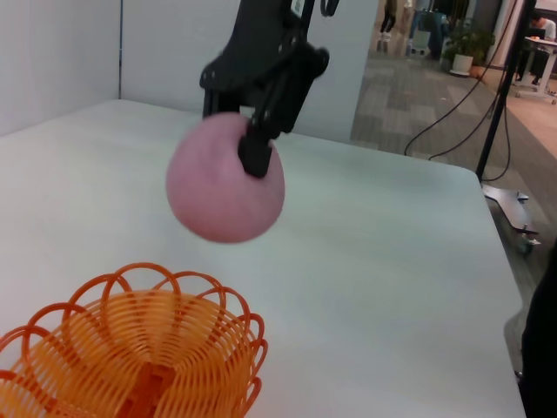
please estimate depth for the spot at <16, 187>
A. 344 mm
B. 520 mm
B

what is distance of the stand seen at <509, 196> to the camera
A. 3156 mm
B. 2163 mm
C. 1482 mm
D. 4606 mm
B

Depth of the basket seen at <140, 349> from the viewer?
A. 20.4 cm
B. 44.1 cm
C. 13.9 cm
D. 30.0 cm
D

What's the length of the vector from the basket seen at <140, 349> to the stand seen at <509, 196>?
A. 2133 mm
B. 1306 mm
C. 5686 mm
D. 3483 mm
A

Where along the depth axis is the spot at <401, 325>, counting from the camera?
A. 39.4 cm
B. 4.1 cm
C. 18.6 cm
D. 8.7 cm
A

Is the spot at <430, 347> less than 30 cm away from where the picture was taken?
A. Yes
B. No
B

